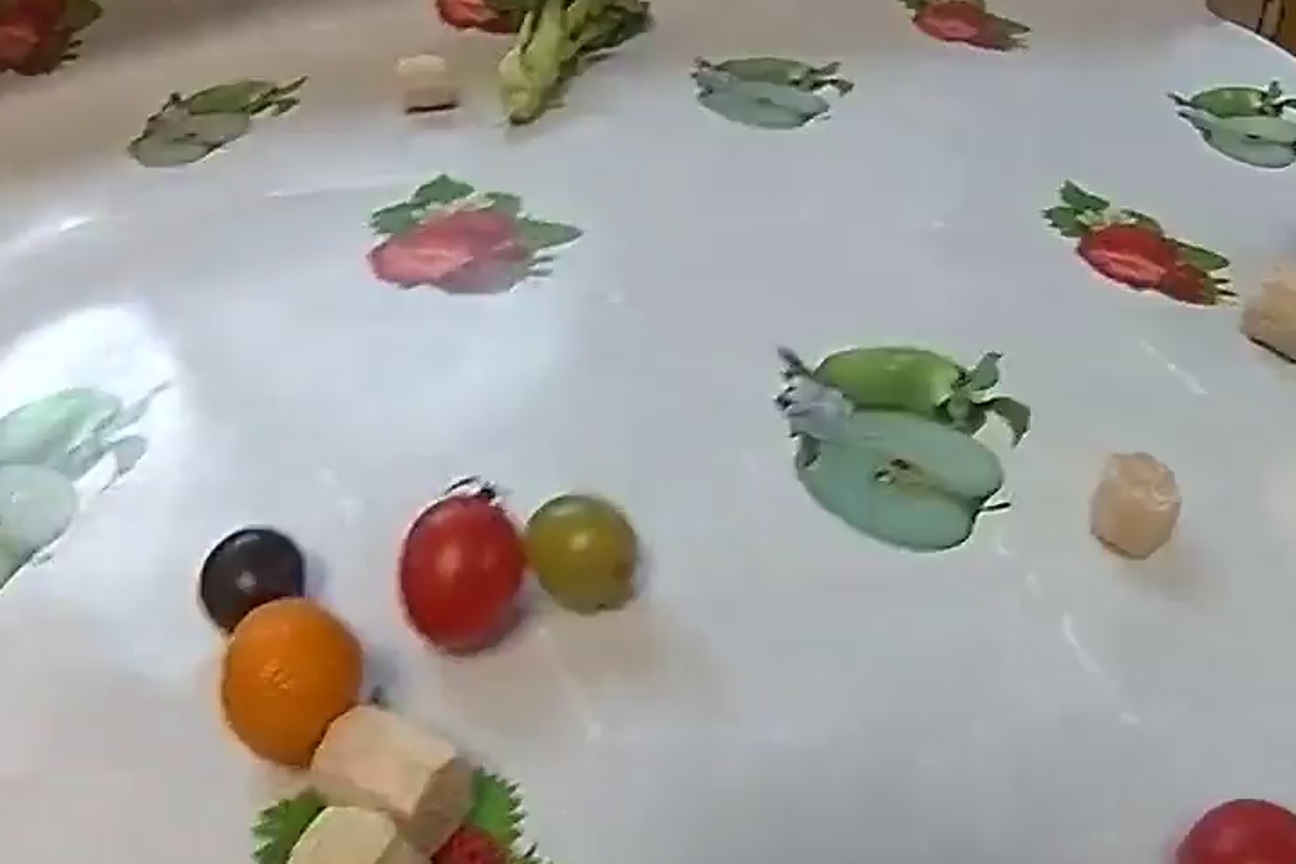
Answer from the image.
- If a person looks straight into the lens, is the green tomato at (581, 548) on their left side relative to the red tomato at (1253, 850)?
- no
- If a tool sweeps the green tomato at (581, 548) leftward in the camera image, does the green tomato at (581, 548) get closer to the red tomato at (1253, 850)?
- no
